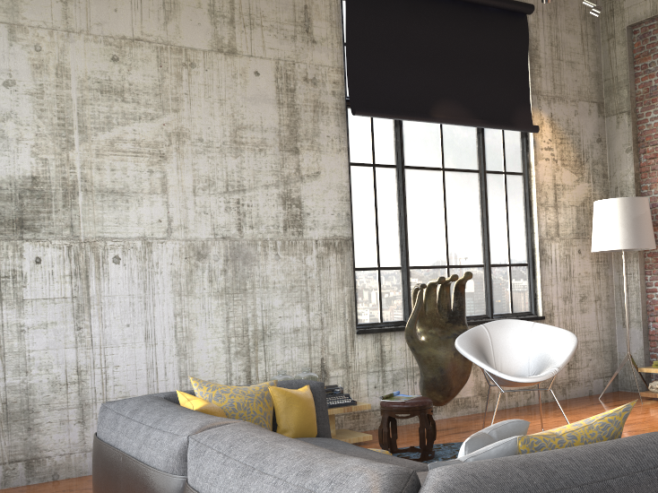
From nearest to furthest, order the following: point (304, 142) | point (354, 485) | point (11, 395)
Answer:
point (354, 485) < point (11, 395) < point (304, 142)

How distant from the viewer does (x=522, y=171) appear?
9055mm

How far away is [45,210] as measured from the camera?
20.5 feet

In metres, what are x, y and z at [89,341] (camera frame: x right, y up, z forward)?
(-1.90, -0.76, 6.33)

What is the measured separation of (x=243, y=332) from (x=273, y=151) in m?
1.66

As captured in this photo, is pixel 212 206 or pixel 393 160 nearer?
pixel 212 206

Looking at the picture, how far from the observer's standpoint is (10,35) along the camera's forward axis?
6.23m

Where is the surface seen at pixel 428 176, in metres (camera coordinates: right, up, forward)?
(1.05, 0.74, 8.35)

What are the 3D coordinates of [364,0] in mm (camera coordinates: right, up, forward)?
(351, 2416, 7921)

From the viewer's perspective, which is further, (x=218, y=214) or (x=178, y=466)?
(x=218, y=214)

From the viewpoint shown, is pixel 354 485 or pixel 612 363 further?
pixel 612 363

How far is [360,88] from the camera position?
7.85 m

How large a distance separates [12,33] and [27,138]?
80 centimetres

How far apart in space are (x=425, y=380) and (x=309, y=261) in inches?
61.1

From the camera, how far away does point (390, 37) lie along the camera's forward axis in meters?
8.07

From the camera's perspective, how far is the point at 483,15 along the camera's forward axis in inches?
343

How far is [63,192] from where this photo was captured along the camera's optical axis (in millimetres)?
6329

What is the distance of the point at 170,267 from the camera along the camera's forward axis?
22.1 ft

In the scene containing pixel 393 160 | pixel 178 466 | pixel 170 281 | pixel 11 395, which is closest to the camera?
pixel 178 466

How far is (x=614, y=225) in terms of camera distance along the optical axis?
8575mm

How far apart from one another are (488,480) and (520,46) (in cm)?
773

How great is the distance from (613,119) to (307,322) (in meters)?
4.83

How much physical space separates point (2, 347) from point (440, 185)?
4.58 meters
